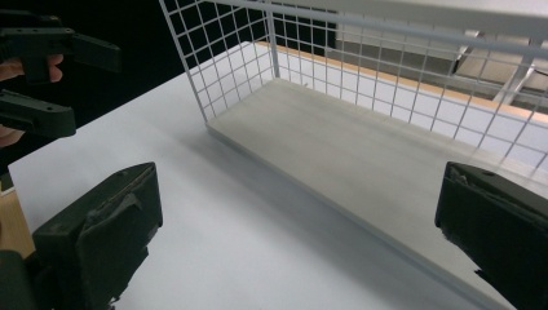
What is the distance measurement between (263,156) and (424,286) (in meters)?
0.206

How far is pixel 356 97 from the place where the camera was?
1.255ft

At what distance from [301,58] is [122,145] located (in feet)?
1.147

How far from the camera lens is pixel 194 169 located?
0.364 metres

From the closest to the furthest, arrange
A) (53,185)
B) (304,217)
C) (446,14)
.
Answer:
(446,14)
(304,217)
(53,185)

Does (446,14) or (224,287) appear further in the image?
(224,287)

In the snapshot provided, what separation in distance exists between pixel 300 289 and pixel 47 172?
393 millimetres

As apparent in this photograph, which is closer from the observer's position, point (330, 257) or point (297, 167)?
point (330, 257)

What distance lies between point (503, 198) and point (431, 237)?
200 millimetres

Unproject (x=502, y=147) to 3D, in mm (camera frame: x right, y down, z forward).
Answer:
(260, -8, 316)

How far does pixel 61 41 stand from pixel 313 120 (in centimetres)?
27.9

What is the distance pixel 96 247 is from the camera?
5.9 cm

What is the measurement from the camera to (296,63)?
0.531 meters

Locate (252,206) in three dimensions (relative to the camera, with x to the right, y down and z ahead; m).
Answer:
(-0.023, 0.057, 0.310)

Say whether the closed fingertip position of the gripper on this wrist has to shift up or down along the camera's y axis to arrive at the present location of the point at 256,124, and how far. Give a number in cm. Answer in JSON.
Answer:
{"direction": "up", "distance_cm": 4.8}

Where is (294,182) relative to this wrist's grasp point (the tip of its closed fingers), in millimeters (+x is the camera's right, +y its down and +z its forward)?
(15, 26, 213)

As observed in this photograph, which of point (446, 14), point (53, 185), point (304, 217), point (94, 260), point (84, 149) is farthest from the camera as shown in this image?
point (84, 149)

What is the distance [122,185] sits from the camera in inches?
2.83

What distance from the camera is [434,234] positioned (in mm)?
242

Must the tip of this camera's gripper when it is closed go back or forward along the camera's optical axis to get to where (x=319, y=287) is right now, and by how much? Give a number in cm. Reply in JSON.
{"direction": "forward", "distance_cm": 12.7}

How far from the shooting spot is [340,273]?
0.245 meters

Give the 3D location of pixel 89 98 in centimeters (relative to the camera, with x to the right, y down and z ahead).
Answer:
(-49.9, -15.2, 75.8)

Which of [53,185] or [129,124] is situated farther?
[129,124]

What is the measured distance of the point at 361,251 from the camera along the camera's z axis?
0.257m

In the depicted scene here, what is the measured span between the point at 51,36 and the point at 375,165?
0.327 m

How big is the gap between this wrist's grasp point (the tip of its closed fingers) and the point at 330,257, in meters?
0.174

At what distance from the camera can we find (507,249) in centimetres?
6.7
